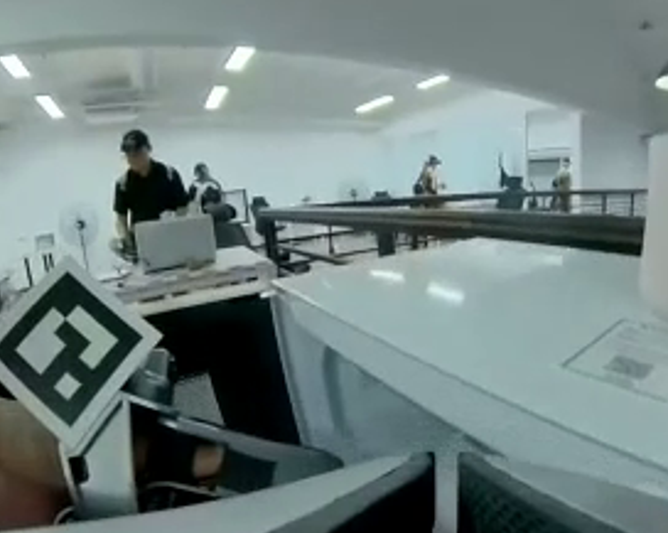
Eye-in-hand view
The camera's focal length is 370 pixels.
measured depth of the spot at pixel column 212, row 33: 2.3 metres.
measured depth of the spot at pixel column 450, row 60: 3.0 metres.
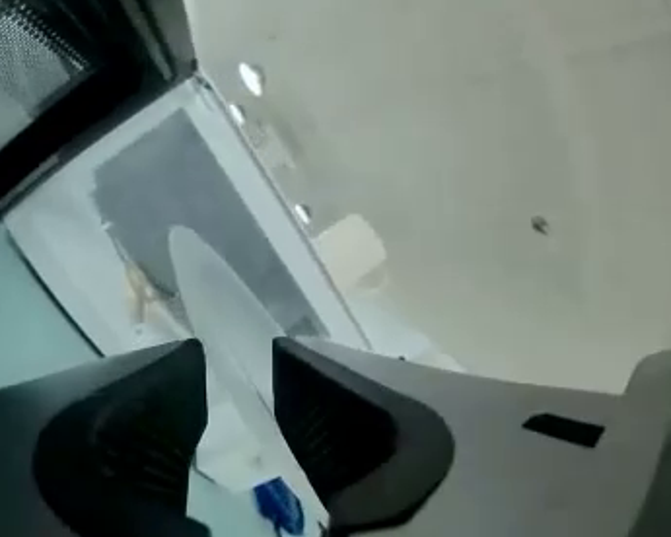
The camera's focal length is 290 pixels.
measured depth of the spot at pixel column 185, row 94: 0.2 metres.
measured depth of the spot at pixel column 343, row 263: 0.4 metres.
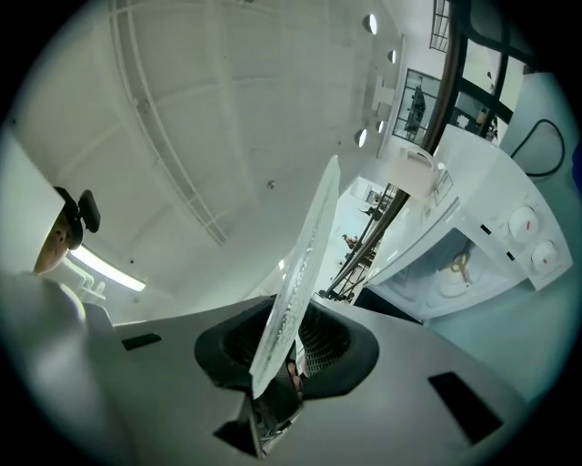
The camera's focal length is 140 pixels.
measured depth of the spot at pixel column 215, row 259: 2.9 metres.
measured depth of the spot at pixel column 271, row 221: 3.4 metres.
